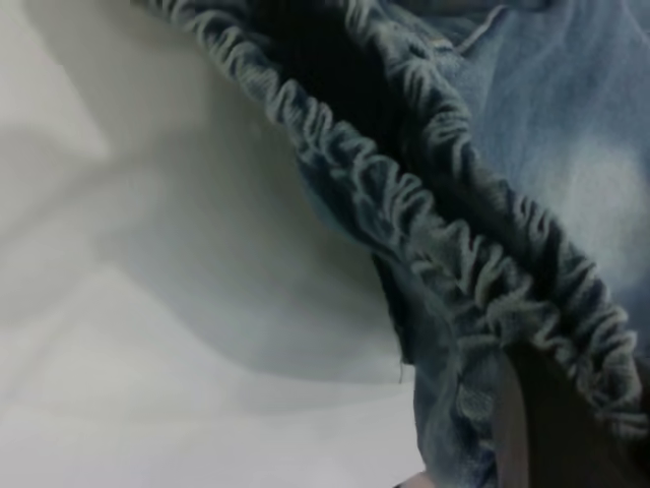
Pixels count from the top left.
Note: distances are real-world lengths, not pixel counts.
the spot at pixel (34, 149)–the spot at pixel (80, 80) distance	2.6 cm
distance camera to the spot at pixel (179, 387)	25.9 cm
the spot at pixel (125, 185) observed depth	21.8 cm
